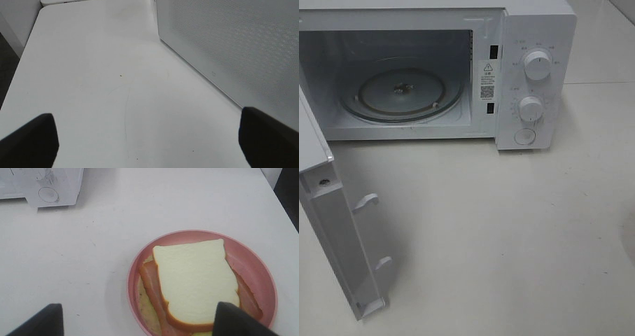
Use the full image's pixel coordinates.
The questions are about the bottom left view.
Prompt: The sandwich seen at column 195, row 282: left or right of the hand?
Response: Right

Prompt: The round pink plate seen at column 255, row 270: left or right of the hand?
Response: Right

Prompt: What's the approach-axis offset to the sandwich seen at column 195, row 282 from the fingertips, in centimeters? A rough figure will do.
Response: 21 centimeters

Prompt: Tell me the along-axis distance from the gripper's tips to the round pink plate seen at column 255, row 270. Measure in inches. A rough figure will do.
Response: 10 inches

